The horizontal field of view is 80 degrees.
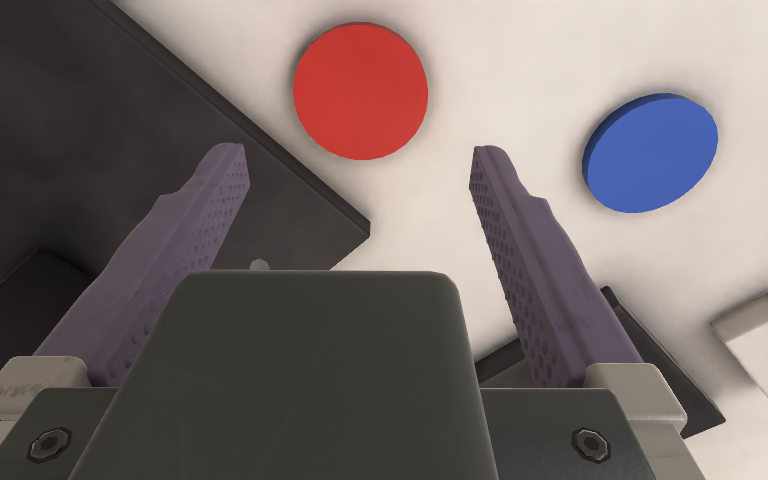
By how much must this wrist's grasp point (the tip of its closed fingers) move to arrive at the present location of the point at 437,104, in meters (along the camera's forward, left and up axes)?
(0.048, -0.034, 0.036)

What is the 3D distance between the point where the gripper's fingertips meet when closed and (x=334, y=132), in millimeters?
54

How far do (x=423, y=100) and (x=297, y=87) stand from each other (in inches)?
2.20

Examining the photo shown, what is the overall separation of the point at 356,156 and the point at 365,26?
58 millimetres

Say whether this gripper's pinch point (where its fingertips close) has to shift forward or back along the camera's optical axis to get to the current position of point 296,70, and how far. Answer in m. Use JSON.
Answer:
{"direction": "forward", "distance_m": 0.031}

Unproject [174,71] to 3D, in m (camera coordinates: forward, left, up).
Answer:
(0.192, 0.087, 0.070)

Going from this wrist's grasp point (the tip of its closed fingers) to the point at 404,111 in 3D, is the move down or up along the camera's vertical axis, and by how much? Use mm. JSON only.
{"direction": "up", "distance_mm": 31}

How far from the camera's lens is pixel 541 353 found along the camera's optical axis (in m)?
0.092

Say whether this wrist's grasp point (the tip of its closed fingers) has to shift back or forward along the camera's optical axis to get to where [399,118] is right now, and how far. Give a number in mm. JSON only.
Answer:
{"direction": "forward", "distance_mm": 43}

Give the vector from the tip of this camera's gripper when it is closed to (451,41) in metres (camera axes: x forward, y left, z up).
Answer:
(0.032, -0.038, 0.059)

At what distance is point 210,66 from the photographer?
20.4cm

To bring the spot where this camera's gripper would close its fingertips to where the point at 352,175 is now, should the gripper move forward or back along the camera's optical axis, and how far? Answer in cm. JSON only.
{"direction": "forward", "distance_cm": 6.8}

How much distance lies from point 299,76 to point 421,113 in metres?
0.056

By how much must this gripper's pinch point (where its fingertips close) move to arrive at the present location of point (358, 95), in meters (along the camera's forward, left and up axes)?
(0.037, 0.002, 0.037)

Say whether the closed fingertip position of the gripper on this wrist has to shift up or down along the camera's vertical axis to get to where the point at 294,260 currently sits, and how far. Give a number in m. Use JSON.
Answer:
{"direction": "down", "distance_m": 0.038}

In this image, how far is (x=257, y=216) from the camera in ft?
0.757

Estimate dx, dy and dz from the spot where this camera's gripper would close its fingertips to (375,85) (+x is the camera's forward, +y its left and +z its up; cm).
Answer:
(3.5, -0.5, 4.1)

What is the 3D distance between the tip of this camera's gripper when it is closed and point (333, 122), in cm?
5.4

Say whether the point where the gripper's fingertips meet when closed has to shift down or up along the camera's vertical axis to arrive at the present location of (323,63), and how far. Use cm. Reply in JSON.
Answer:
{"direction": "up", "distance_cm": 4.8}

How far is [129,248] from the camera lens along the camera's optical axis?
10.7 cm
